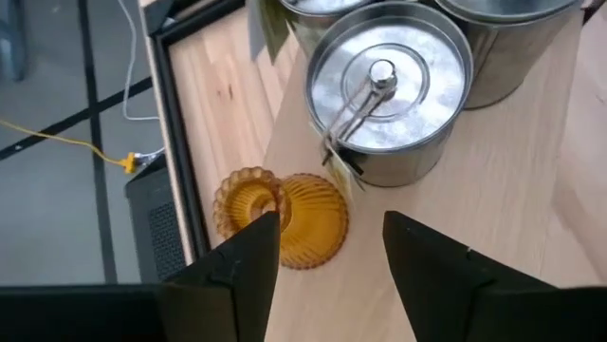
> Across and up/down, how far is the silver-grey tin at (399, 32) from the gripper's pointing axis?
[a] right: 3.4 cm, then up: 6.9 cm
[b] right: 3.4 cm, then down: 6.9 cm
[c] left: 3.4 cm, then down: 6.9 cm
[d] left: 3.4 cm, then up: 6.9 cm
a
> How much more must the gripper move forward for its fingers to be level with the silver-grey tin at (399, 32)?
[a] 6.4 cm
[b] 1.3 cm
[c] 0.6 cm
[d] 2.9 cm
a
